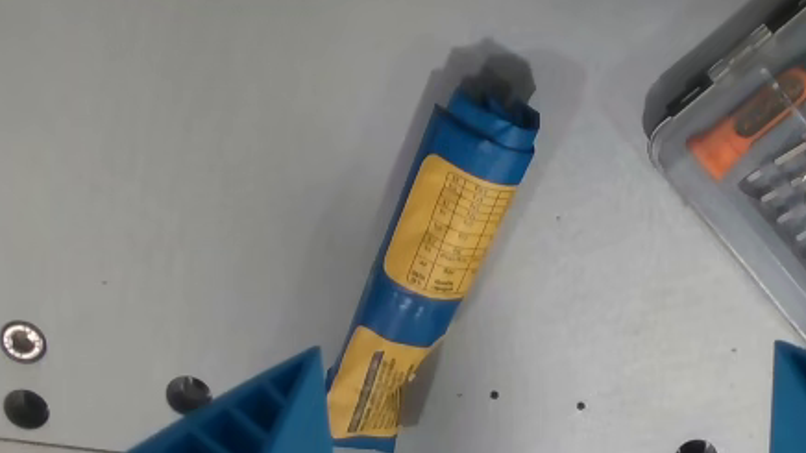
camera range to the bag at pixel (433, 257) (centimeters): 39.8
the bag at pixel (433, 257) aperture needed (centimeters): 3.5
